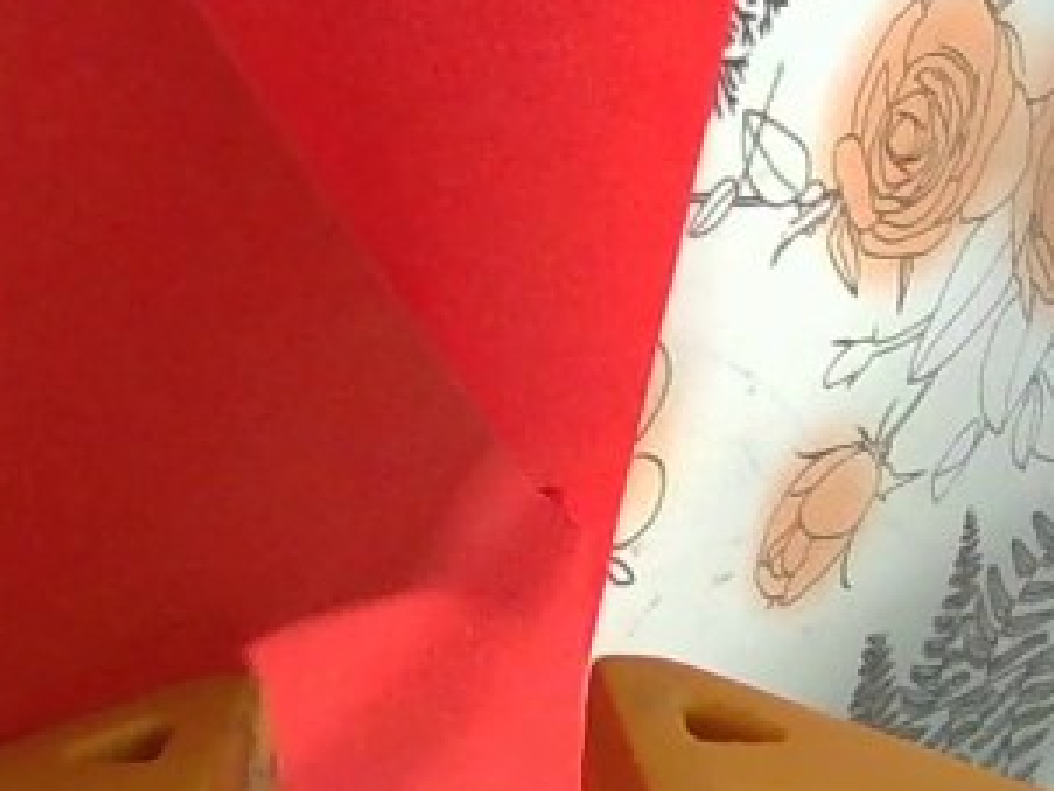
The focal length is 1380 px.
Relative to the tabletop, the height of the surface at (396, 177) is 0.0 centimetres.
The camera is 6.5 centimetres above the tabletop.
